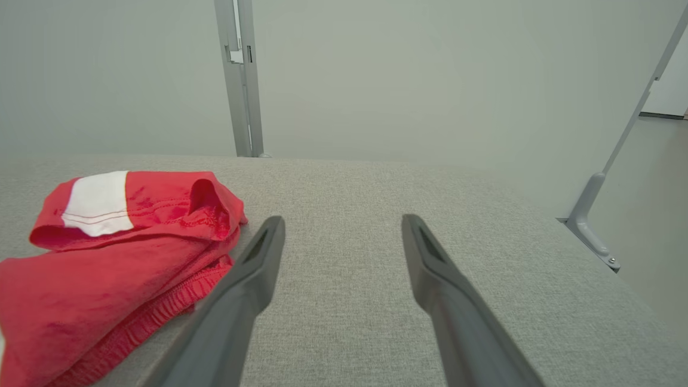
the point at <402, 331> or the point at <14, 380> nearer to camera Answer: The point at <14, 380>
How far away does the point at <369, 175> sit from the point where this was shot? Answer: 43.9cm
In this picture, how far from the camera is the point at <611, 326>? Answer: 24.4cm
Distance, the point at <402, 331> to the point at <611, 326>? Answer: 18.4cm
I want the depth gap: how far behind the point at <192, 216> is the point at <149, 71>? Answer: 44.9cm
